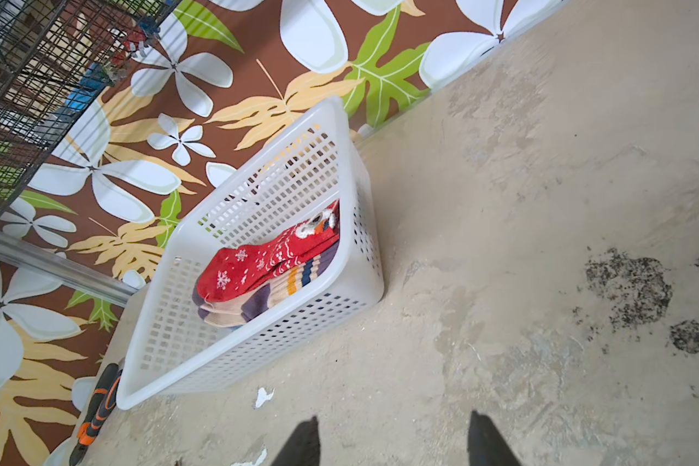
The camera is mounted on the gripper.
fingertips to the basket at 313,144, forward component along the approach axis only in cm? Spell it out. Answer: Forty-two centimetres.
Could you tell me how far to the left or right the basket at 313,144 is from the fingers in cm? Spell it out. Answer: Left: ten centimetres.
